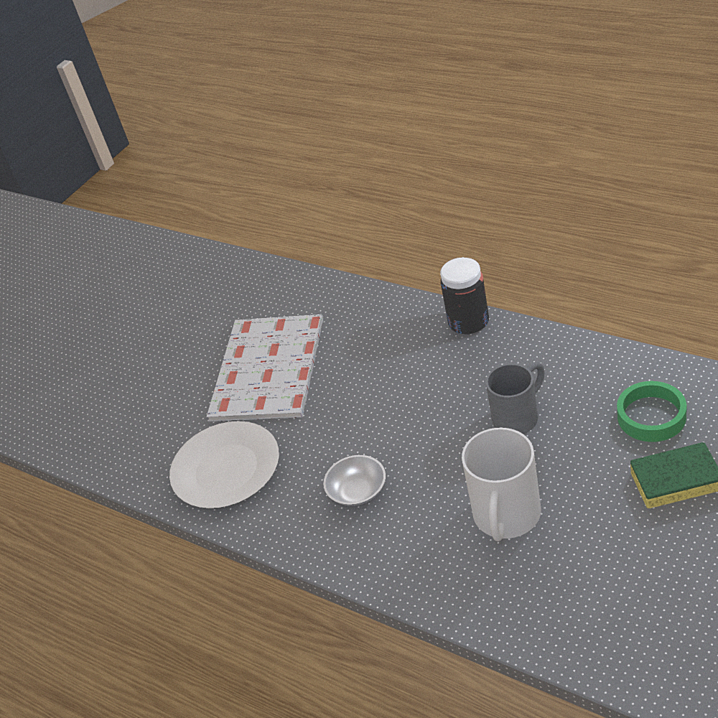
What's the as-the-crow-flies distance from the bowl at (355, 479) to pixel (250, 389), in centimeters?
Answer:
26 cm
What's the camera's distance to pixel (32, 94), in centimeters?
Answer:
340 cm
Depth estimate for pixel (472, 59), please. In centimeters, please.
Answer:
378 cm
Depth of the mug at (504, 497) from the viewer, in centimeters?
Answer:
135 cm
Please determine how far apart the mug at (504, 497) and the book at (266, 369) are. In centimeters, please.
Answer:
51 cm
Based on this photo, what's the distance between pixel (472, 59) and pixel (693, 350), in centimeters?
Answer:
163 cm
